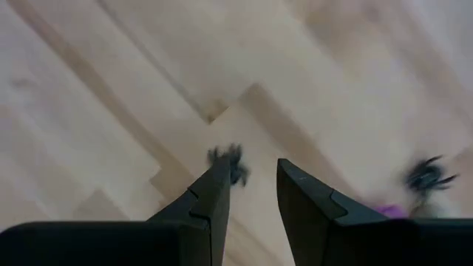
- Would you need to slide right to line up with the black spider @ (424, 181)?
- yes
- What's the image-vertical offset of the black spider @ (424, 181) from the gripper's line in the wrist camera?
- down by 3.1 centimeters
- Along the line the hand is pointing, how far ahead of the fingertips does the black spider @ (424, 181) lie?
- 4.3 centimeters
